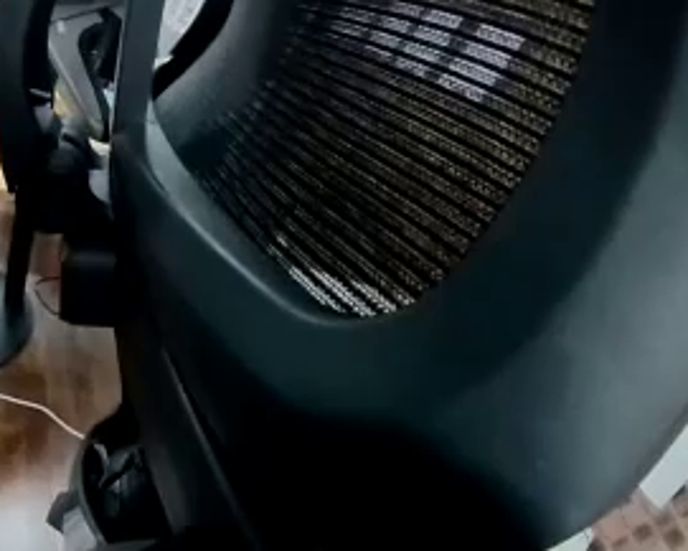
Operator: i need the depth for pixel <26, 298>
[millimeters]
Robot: 1093 mm from the camera.
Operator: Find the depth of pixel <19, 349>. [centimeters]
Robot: Roughly 93.3 cm.
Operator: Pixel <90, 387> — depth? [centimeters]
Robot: Looks like 101.2 cm.
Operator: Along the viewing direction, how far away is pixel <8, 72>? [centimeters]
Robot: Close to 18.1 cm.
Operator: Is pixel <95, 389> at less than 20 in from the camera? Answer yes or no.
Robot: No
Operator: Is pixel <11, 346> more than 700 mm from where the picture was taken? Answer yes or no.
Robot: Yes
